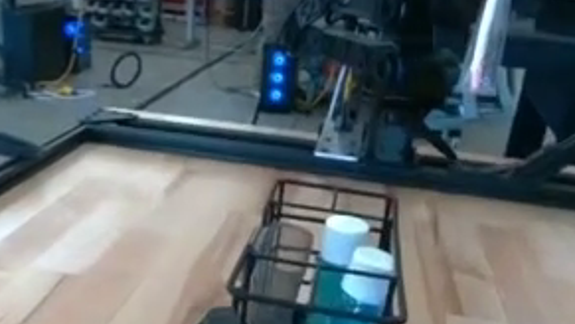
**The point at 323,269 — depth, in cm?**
~30.6 centimeters

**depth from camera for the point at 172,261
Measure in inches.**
~19.6 inches

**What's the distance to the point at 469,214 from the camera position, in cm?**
~67.1 centimeters

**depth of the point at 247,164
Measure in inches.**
~28.9 inches

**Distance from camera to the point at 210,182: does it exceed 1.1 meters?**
Nope

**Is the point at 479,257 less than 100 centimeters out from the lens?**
Yep

